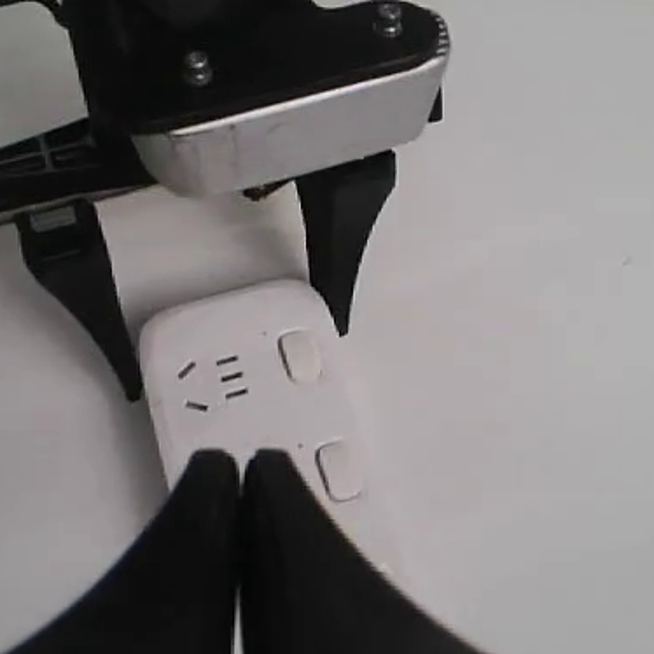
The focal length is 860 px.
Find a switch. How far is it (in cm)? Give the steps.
Location: (298, 347)
Edge pixels: (294, 333), (310, 381)
Span in the image = √((310 - 294)² + (381 - 333)²) = 51 px
True span ≈ 1.8 cm
Distance = focal length × true span / span in the image = 860 × 1.8 / 51 = 30.4 cm
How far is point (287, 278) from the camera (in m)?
0.348
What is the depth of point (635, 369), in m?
0.328
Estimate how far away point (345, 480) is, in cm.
28.4
